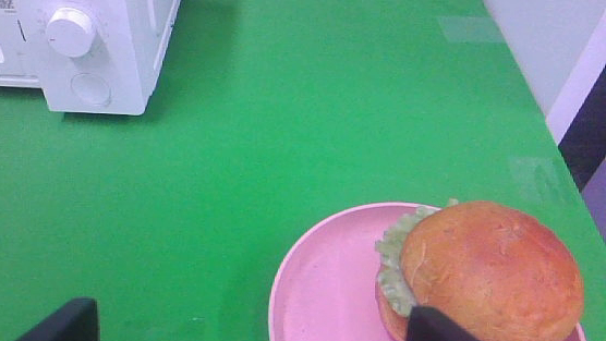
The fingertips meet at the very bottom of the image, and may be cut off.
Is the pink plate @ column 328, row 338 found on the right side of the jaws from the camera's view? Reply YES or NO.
YES
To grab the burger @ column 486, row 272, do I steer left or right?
right
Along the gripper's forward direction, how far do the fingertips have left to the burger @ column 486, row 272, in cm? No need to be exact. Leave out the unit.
17
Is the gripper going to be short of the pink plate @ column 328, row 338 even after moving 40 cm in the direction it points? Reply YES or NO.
NO
